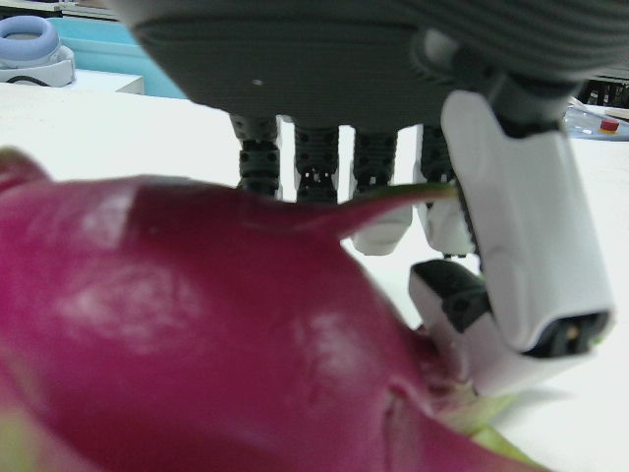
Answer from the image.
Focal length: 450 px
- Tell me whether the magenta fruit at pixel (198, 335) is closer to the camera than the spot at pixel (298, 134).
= yes
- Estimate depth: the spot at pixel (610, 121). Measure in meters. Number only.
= 0.836
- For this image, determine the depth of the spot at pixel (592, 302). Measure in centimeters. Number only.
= 7.5
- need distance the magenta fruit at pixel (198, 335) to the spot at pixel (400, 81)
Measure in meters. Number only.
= 0.062
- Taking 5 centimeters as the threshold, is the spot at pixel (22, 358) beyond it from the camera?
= yes
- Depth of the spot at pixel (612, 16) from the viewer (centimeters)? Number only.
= 6.1
